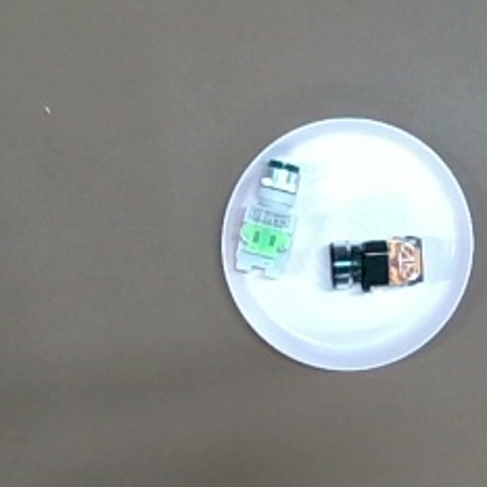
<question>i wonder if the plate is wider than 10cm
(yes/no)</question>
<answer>yes</answer>
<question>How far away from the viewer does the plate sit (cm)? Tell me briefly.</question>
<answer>Its depth is about 61.9cm.</answer>
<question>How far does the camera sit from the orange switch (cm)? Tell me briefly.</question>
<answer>I'd estimate 59.2cm.</answer>
